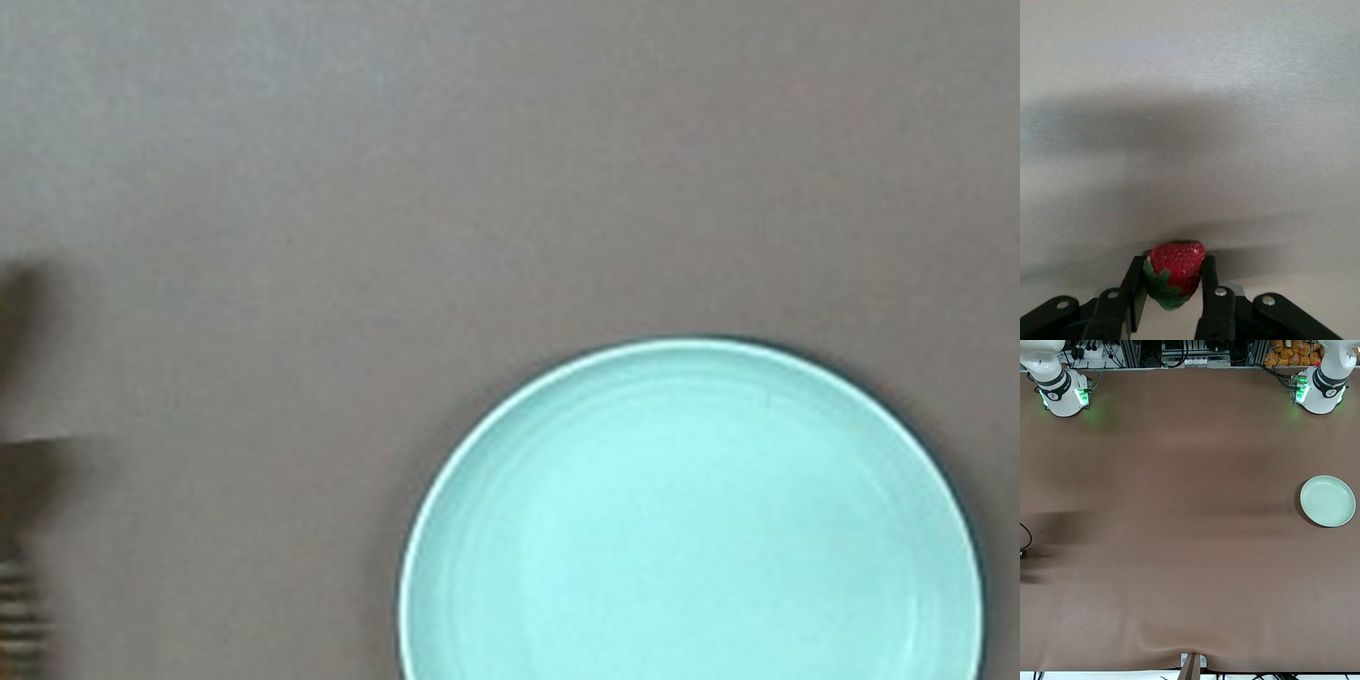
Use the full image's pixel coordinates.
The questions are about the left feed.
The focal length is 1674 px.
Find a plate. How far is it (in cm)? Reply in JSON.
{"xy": [689, 617], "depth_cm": 59.1}
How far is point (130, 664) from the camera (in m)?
0.604
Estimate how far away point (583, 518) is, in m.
0.585
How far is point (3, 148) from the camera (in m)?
0.572
